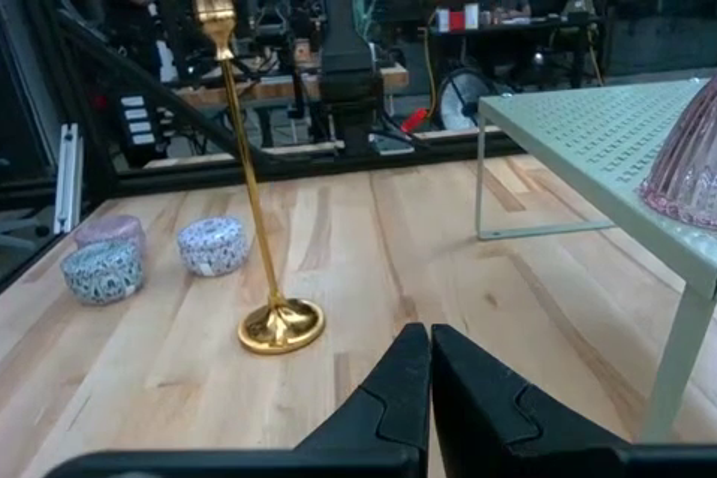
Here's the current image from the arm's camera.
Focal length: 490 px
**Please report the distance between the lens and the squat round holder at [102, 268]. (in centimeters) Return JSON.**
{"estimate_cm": 41.4}

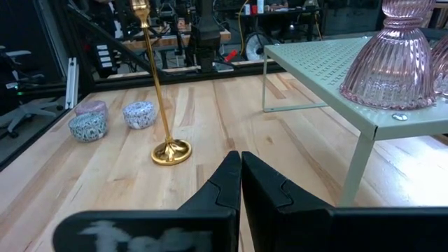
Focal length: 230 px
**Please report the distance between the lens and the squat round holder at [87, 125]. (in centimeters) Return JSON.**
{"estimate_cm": 41.4}

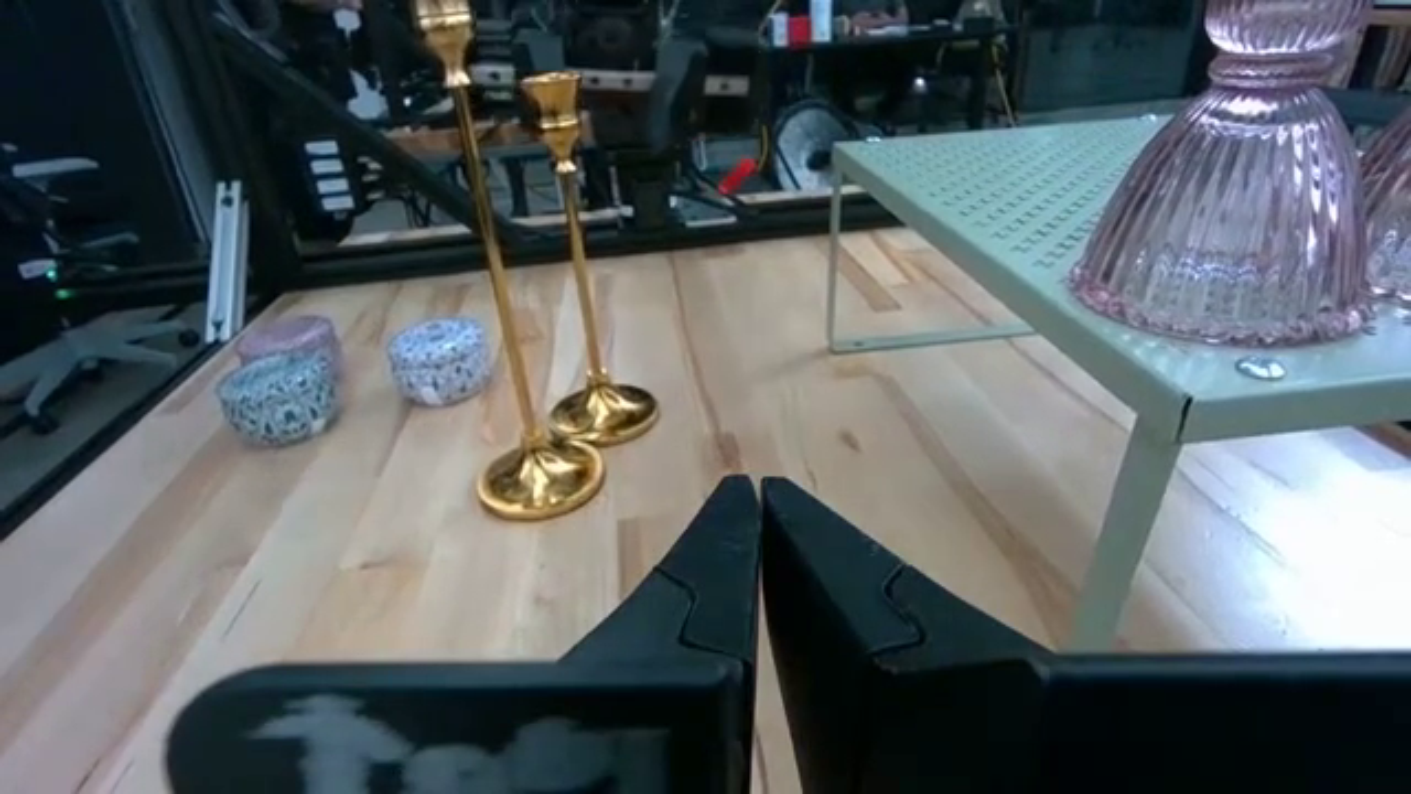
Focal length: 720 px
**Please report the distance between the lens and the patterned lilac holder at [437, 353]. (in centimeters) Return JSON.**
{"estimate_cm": 44.2}

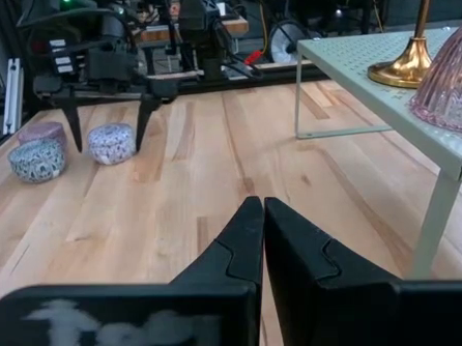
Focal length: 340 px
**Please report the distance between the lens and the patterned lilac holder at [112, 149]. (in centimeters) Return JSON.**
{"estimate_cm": 44.5}

